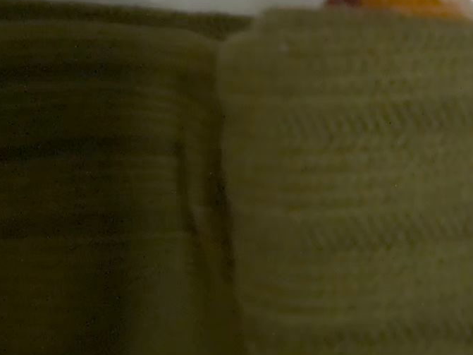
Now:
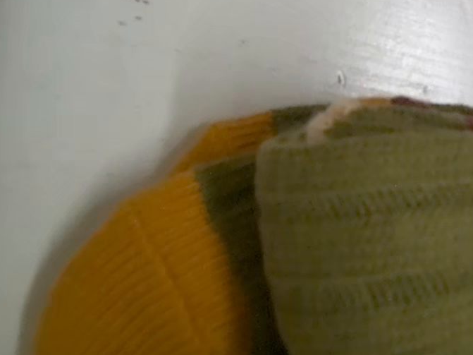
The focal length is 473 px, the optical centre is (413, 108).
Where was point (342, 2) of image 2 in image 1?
out of view
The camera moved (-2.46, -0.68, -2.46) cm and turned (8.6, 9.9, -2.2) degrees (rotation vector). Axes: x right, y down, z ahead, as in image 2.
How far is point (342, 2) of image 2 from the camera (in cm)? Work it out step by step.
Match in image 1: out of view, so can't triangulate
Depth: about 11.3 cm
